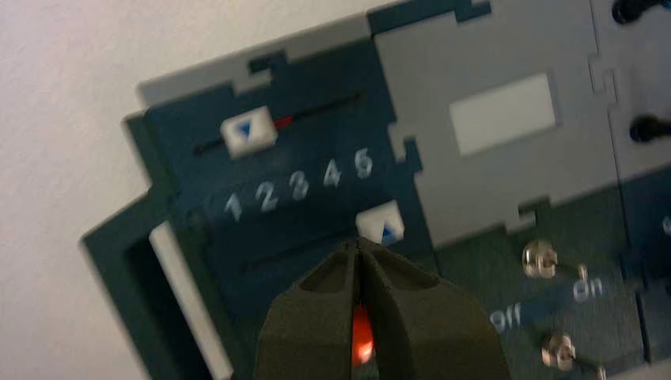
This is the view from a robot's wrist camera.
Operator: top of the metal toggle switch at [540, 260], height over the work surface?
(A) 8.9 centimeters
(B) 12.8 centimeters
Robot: A
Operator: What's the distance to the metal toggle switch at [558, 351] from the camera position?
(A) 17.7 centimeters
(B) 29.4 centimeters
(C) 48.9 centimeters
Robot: A
